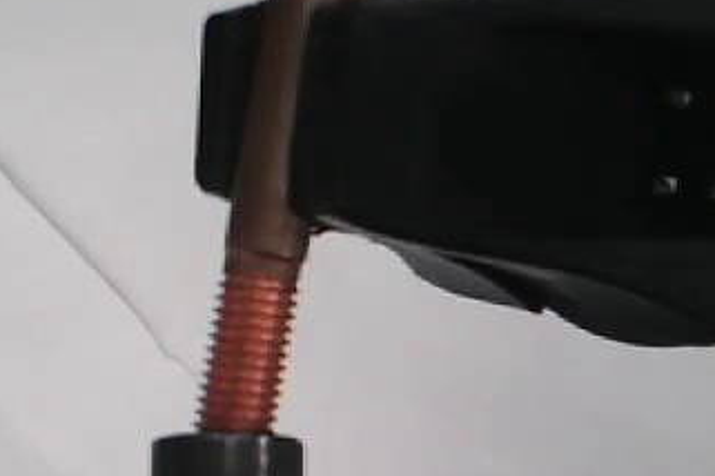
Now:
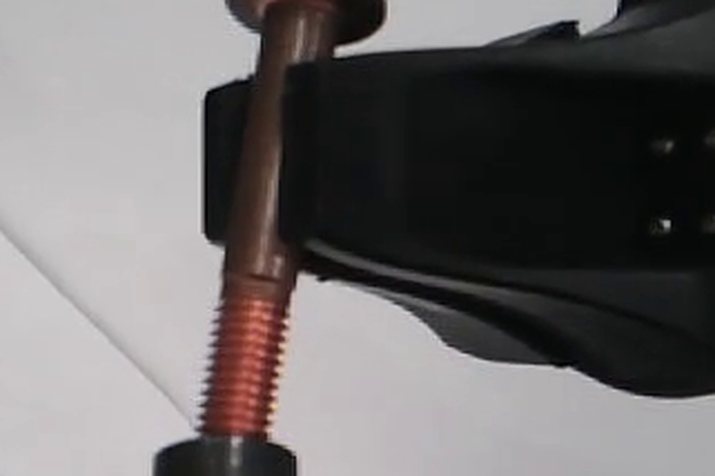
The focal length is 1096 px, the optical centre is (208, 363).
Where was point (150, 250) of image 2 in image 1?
[115, 153]
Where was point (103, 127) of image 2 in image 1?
[70, 22]
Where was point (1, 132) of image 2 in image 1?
out of view
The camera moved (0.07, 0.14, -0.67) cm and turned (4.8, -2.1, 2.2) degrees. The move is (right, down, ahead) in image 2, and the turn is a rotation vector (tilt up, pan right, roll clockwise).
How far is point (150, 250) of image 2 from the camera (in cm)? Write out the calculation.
Match in image 1: (115, 153)
Lens distortion: small
Without the rotation = (115, 153) rotated by (-4.8, 2.1, -2.2) degrees = (150, 250)
Parallax in x = 150 - 150 = 0 px, too small to triangulate
Depth ≈ 74.1 cm
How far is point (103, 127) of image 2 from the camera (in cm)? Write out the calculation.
Match in image 1: (70, 22)
Lens distortion: small
Without the rotation = (70, 22) rotated by (-4.8, 2.1, -2.2) degrees = (102, 126)
Parallax in x = 102 - 103 = -1 px, too small to triangulate
Depth ≈ 73.3 cm
